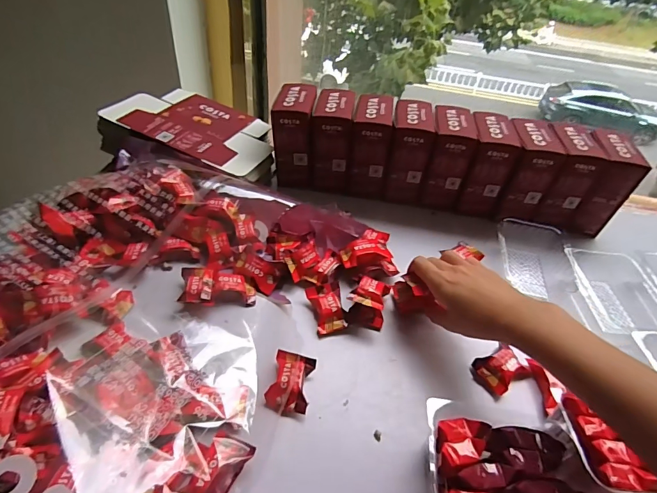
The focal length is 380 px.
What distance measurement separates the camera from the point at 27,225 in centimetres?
38.5

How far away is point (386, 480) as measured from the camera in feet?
1.02

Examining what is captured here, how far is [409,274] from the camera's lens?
1.368 feet

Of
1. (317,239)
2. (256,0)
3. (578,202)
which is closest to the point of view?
(317,239)

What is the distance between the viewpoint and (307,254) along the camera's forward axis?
1.465 feet

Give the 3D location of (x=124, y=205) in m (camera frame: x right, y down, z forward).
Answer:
(-0.234, -0.047, 0.441)

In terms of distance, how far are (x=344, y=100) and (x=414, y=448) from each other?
0.43m

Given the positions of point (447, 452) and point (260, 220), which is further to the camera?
point (260, 220)

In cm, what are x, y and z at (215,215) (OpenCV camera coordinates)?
(-14.1, -3.9, 47.8)

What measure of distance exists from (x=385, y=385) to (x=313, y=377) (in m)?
0.07

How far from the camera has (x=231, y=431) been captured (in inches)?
12.57

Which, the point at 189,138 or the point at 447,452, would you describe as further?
the point at 189,138

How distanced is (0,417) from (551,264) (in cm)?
58.0

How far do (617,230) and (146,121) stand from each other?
75.0 cm

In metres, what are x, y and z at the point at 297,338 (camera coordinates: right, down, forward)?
(-0.032, 0.095, 0.399)

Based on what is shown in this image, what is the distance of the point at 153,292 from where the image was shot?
428 mm

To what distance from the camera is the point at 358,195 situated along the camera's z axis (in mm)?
584

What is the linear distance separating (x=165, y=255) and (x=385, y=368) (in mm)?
283

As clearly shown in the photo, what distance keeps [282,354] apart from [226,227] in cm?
18.5

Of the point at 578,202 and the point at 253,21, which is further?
the point at 253,21

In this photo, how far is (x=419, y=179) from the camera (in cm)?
54.8

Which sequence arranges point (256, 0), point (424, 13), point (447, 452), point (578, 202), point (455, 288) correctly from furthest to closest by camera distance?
1. point (424, 13)
2. point (256, 0)
3. point (578, 202)
4. point (455, 288)
5. point (447, 452)

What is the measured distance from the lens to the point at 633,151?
1.674 ft
